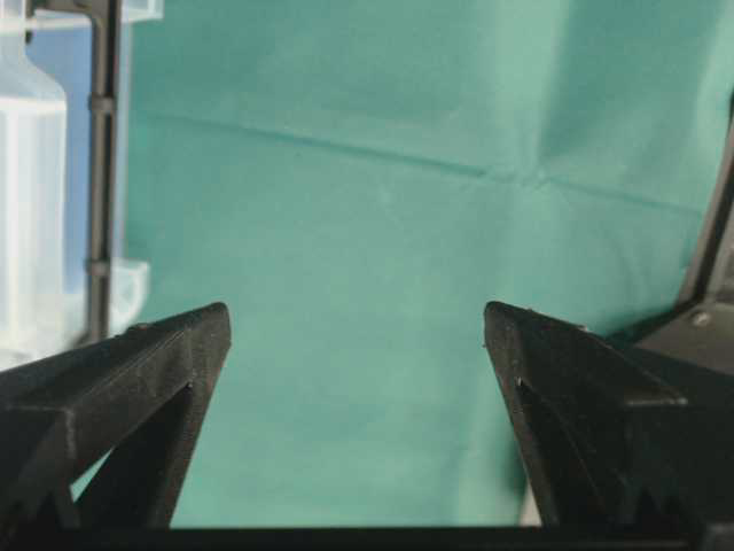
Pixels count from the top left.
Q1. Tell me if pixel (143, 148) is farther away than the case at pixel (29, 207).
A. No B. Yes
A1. B.

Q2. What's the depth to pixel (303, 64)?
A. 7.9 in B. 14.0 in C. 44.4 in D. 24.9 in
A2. B.

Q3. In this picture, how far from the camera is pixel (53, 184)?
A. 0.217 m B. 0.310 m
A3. A.

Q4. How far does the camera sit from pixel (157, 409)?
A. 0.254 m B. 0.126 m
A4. B.

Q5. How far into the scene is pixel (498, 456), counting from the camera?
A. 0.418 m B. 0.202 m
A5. A.

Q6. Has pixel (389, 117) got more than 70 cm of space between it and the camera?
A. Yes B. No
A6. B.

